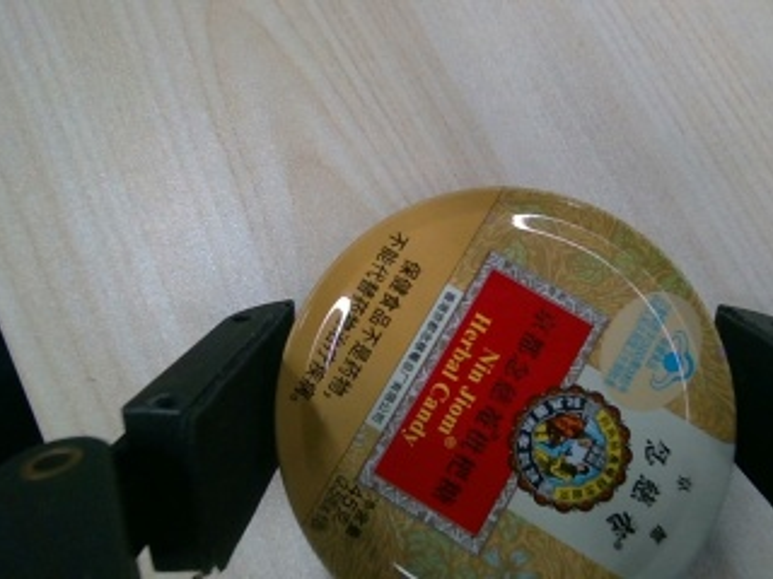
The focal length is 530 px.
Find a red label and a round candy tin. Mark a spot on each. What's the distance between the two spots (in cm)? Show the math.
Red label: pixel (510, 353), depth: about 8.1 cm
Round candy tin: pixel (503, 406), depth: about 8.0 cm
Difference across the image: about 0.8 cm
Depth difference = 8.1 - 8.0 = 0.1 cm
Straight-line distance = sqrt(difference across the image^2 + depth difference^2) = sqrt(0.8^2 + 0.1^2) = 0.8 cm
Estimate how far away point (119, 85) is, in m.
0.113
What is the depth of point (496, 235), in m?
0.083
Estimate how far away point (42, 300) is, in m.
0.106
